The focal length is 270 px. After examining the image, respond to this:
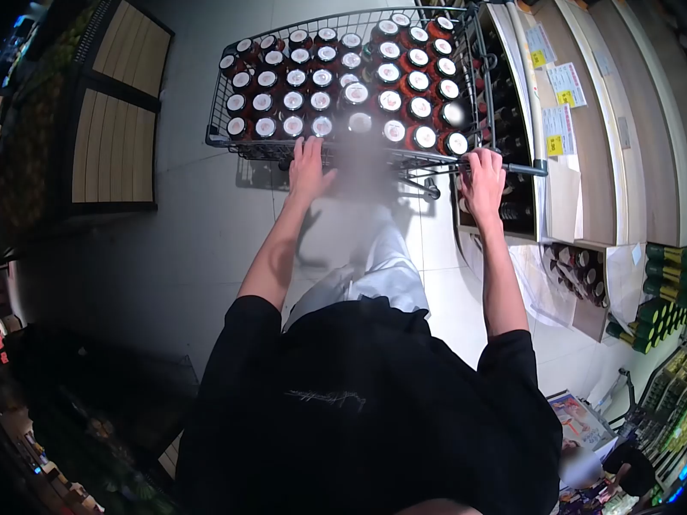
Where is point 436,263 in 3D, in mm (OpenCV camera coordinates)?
(522, 37, 1433)

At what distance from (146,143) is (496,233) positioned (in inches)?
82.15

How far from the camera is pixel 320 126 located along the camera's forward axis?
0.62m

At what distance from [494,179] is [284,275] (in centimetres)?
41.2

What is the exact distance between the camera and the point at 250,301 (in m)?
0.36

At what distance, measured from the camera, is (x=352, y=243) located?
1.32 meters

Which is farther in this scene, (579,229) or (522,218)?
(522,218)

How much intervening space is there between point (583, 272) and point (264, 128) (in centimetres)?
101.1

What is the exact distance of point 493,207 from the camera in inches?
17.07

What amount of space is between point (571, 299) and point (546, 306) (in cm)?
16.5

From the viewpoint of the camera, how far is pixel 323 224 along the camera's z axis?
1.45m

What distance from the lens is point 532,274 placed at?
0.79 metres

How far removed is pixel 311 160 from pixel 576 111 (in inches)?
30.52

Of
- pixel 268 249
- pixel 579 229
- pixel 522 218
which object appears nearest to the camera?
pixel 268 249

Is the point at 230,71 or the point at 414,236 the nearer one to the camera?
the point at 230,71

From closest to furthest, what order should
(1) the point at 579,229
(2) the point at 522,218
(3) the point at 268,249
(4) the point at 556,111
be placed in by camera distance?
(3) the point at 268,249 < (4) the point at 556,111 < (1) the point at 579,229 < (2) the point at 522,218

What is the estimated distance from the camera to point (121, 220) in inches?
62.97

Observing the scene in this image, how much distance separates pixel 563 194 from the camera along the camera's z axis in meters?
0.55

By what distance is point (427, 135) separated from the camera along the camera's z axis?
52.0 cm

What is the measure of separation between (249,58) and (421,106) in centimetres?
54.7

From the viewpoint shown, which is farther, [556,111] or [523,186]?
[523,186]

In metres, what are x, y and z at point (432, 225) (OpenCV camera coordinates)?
(0.495, -0.178, 1.410)

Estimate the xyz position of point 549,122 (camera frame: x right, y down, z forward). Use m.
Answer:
(0.565, -0.369, 0.489)
